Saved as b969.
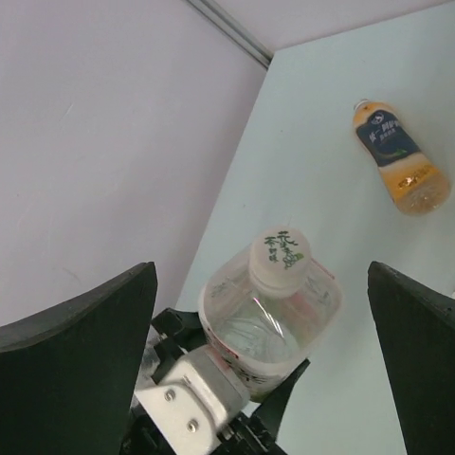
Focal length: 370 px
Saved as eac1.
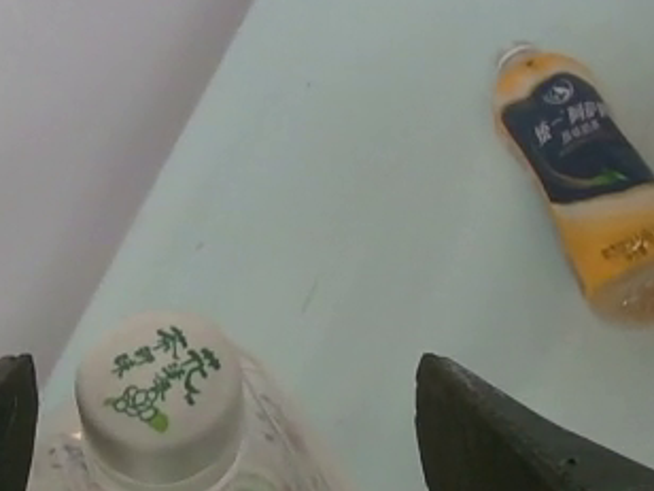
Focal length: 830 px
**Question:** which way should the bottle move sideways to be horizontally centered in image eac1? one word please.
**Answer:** left

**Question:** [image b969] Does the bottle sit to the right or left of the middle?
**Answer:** right

